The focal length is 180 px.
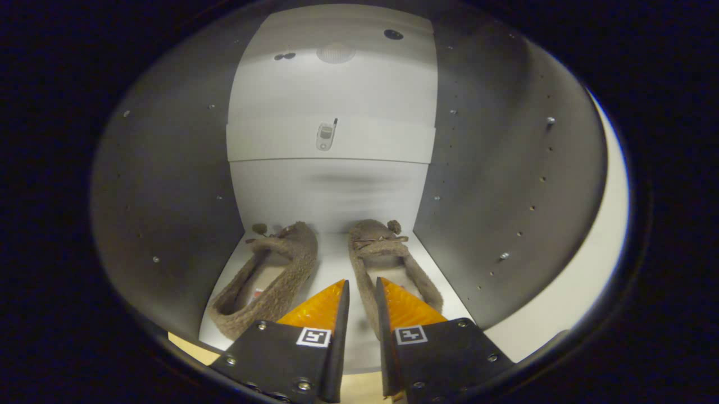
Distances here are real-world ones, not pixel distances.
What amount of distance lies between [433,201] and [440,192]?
2.7cm

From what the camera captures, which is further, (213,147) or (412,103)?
(412,103)

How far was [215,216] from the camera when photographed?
0.209 meters

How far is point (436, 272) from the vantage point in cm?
25.4

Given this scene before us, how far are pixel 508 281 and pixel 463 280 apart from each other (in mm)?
77

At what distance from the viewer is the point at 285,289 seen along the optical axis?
0.151 metres

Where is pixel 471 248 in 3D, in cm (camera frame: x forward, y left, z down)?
(19.2, -12.9, 5.4)

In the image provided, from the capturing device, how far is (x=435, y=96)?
0.775ft

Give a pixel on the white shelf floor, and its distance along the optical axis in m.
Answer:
(331, 263), 0.270 m

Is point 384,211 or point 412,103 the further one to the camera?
point 384,211

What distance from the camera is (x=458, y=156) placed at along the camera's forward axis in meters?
0.215

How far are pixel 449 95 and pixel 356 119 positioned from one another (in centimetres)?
15.2

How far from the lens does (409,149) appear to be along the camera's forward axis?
0.911ft

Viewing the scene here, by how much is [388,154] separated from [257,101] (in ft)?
0.779

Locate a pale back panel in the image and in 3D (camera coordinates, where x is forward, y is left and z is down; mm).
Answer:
(331, 191), at (299, 54, -35)

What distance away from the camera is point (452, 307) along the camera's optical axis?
0.620ft

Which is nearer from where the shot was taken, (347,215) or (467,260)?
(467,260)

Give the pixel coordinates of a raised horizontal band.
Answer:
[269,140]

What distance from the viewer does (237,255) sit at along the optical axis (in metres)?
0.248

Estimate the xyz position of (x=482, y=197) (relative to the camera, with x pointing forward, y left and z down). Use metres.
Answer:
(0.177, -0.132, -0.015)
